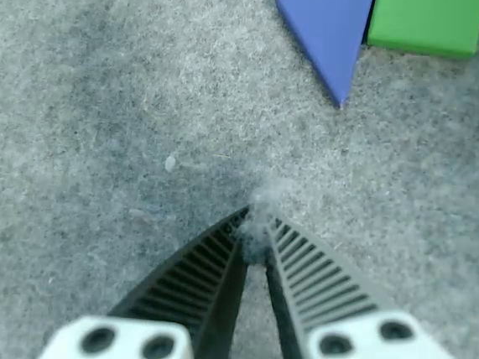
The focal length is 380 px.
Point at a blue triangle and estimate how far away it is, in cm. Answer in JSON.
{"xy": [335, 15], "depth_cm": 13.4}
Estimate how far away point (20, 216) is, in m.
0.157
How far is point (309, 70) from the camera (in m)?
0.142
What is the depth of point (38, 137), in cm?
16.0
